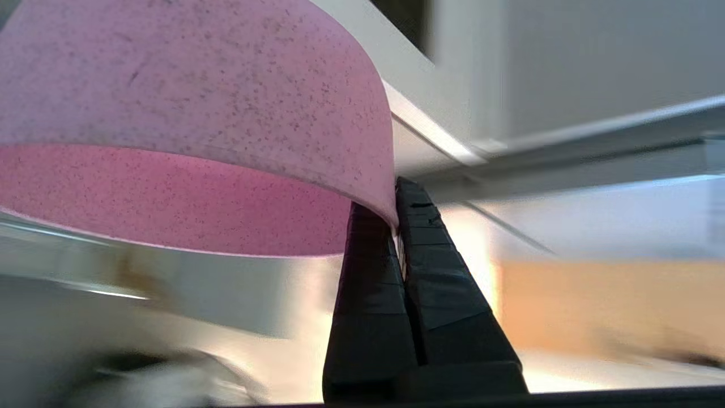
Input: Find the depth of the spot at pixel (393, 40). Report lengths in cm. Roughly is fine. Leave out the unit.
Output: 55
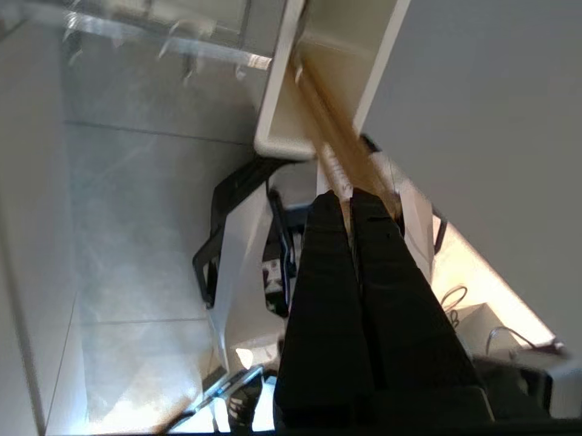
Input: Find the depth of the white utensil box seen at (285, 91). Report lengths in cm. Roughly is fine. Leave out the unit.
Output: 28
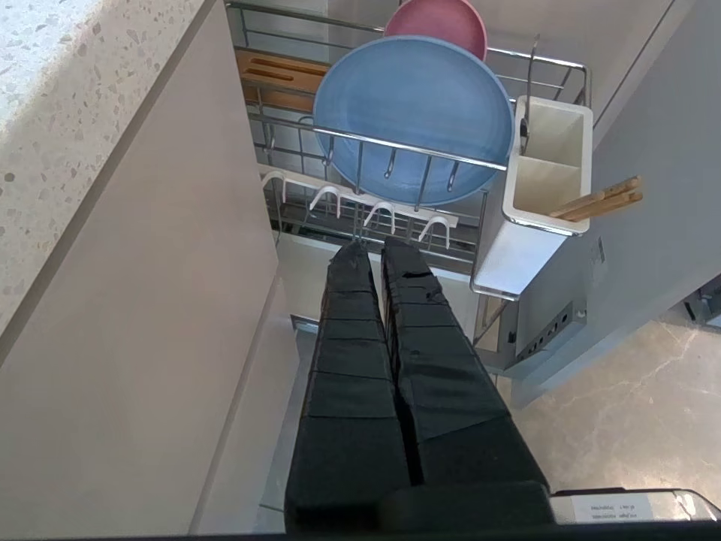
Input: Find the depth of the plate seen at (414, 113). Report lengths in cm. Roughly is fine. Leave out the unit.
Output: 48
